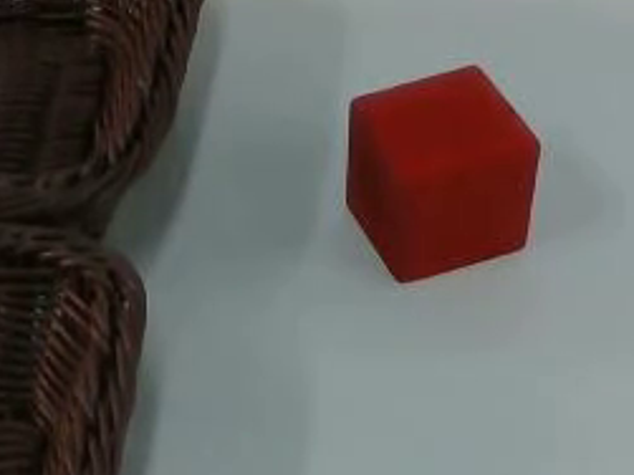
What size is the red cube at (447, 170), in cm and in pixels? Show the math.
Real span ≈ 7.1 cm
Opposite edges: (349, 198), (539, 146)
Span in the image = √((539 − 349)² + (198 − 146)²) = 197 px
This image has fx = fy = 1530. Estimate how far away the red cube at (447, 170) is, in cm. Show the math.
Depth = focal length × real span ÷ span in the image = 1530 × 7.1 ÷ 197 = 55.1 cm
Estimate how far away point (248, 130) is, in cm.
60.2
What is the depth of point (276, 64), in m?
0.628
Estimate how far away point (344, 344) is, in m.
0.524
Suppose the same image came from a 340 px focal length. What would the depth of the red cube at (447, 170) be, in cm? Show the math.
Depth = focal length × real span ÷ span in the image = 340 × 7.1 ÷ 197 = 12.3 cm
